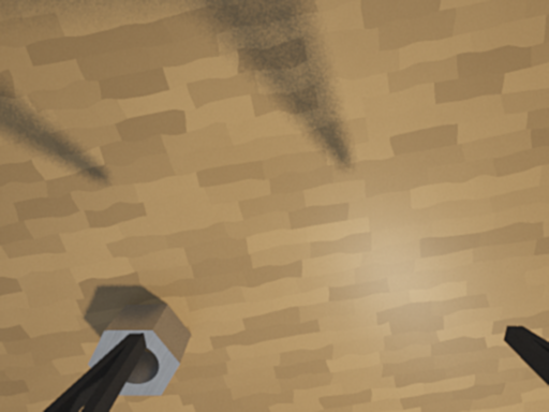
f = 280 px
The nut at (159, 339): left or right of the hand?
Answer: left
Determine which is closer to the fingertips between the spot at (427, 5) and the spot at (260, 52).
Answer: spot at (260, 52)
Where's the spot at (519, 34) relative to the claw, left or right?
Answer: right
How deep is the nut at (159, 339) relative to the fingertips, in the gripper's pointing direction? Measure in mm. Digits only.
Answer: 40
How far is the spot at (519, 34) from where the picture was taken? Measure in mm. Digits only.
Answer: 118
Do the fingers need to come up or go down in the wrist cam's view to aim at the nut at (159, 339)?
Answer: down
